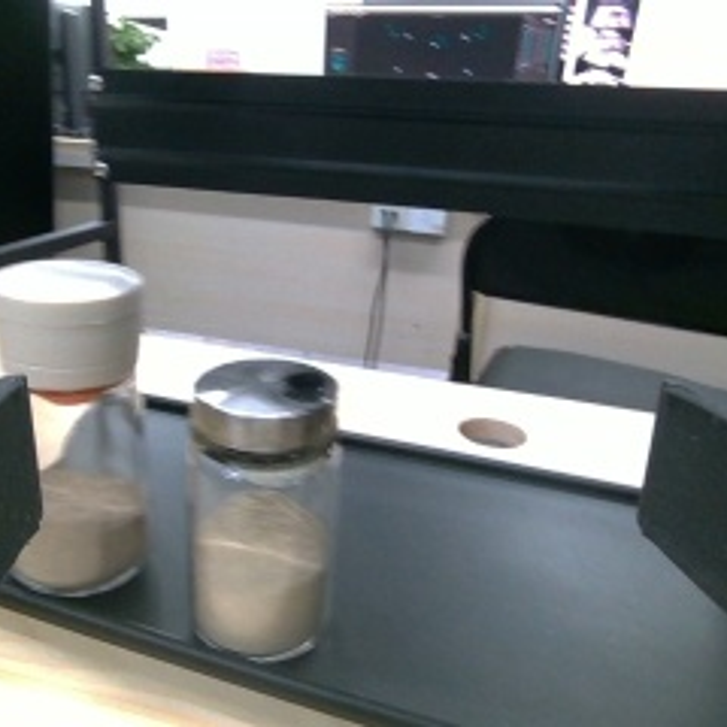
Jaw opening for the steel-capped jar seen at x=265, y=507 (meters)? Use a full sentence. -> Width-wise, the steel-capped jar seen at x=265, y=507 comes in at 0.054 m.
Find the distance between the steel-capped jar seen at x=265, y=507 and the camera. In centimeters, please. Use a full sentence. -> The steel-capped jar seen at x=265, y=507 appears at a camera distance of 23.1 cm.
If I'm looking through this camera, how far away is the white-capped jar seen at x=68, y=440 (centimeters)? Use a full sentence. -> Measured from the camera, the white-capped jar seen at x=68, y=440 is 25.6 cm away.
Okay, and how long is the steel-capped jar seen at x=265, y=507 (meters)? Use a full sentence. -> The estimated length of the steel-capped jar seen at x=265, y=507 is 0.120 m.
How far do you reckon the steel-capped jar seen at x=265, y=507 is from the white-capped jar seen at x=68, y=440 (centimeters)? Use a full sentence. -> Between the steel-capped jar seen at x=265, y=507 and the white-capped jar seen at x=68, y=440, the distance is 8.4 cm.
